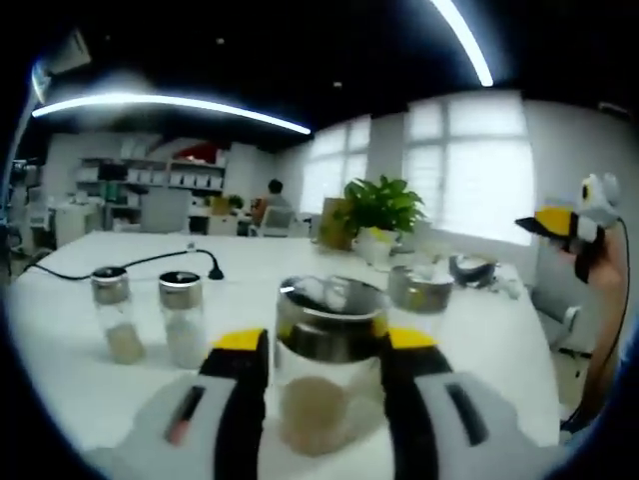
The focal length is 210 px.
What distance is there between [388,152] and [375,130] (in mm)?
501

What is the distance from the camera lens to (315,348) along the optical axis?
0.243ft

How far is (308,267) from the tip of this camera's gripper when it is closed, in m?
0.499

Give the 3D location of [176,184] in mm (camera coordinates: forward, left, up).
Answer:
(3683, 3346, 1174)

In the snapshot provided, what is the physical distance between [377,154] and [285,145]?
3.240m

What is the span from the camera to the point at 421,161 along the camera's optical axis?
229.3cm

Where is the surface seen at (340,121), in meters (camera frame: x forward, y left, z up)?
(3.503, -0.288, 2.177)

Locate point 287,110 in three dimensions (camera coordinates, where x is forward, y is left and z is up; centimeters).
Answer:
(320.3, 69.3, 226.5)

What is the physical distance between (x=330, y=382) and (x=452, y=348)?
0.831 feet

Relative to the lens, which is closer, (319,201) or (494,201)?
(494,201)

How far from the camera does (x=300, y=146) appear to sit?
4.597 meters

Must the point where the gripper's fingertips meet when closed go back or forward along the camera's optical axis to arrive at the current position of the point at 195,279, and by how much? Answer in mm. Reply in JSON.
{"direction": "forward", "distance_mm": 35}

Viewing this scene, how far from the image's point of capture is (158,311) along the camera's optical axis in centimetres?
21.4

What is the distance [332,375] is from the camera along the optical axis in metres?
0.075

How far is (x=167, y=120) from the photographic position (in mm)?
3232

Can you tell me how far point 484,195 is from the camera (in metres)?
1.683

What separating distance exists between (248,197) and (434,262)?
4.820m

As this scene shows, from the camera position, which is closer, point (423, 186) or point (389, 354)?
point (389, 354)

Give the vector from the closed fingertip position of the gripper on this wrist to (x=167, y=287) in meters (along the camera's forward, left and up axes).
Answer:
(0.009, 0.130, 0.008)

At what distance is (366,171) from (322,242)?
2289mm

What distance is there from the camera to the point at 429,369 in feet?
0.214

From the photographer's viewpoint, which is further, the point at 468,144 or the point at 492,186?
the point at 468,144

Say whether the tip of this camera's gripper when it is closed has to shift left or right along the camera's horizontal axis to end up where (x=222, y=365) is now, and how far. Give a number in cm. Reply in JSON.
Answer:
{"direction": "left", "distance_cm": 4.2}

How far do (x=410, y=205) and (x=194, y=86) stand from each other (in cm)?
341.9

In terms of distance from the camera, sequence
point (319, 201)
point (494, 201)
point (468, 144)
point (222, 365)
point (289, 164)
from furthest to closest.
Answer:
1. point (289, 164)
2. point (319, 201)
3. point (468, 144)
4. point (494, 201)
5. point (222, 365)

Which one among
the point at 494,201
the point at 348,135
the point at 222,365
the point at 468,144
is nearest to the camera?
the point at 222,365

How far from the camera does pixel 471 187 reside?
180.2 cm
